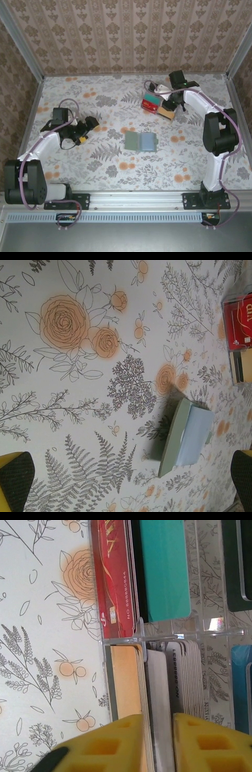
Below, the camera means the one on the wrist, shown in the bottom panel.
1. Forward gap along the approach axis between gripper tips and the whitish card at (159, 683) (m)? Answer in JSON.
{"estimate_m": 0.018}
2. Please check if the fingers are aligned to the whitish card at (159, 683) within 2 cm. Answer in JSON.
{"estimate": true}
